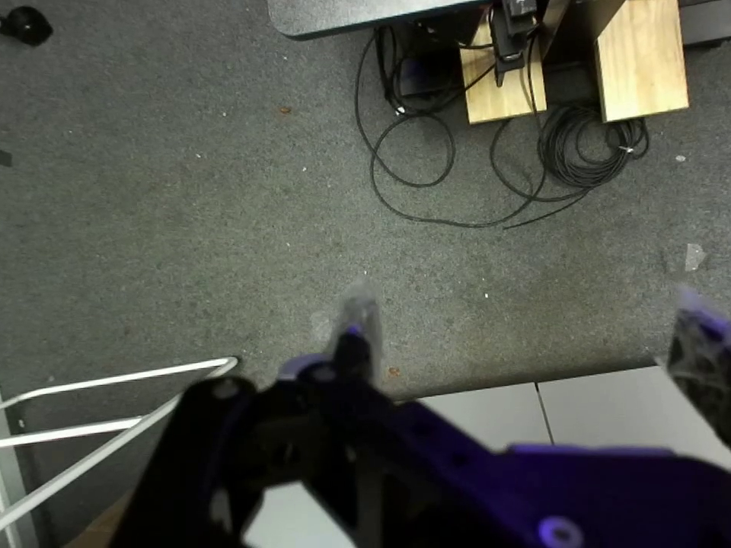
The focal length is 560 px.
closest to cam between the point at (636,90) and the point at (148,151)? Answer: the point at (636,90)
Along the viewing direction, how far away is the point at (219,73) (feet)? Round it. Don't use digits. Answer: five feet
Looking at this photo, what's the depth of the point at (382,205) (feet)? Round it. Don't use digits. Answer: four feet
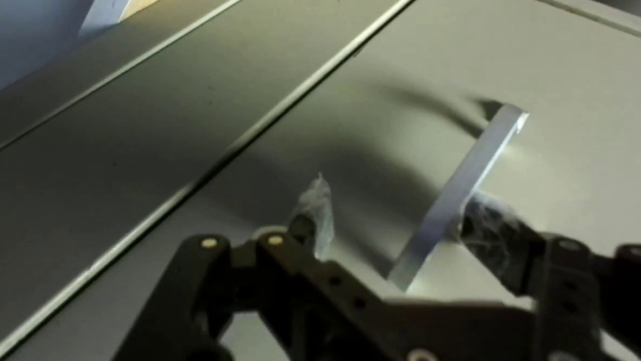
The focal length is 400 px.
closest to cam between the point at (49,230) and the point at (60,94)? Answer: the point at (49,230)
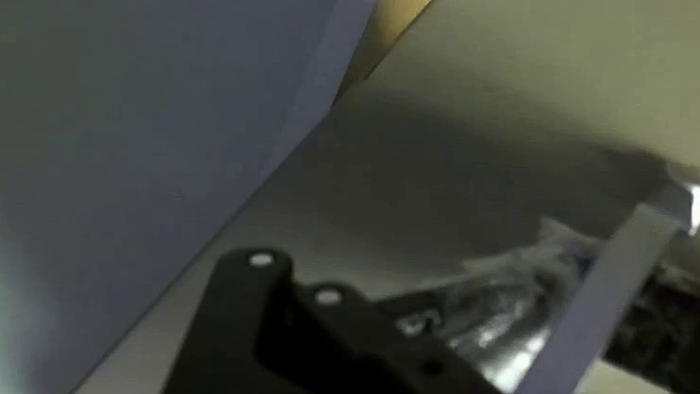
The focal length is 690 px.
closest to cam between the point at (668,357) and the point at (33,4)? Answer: the point at (668,357)
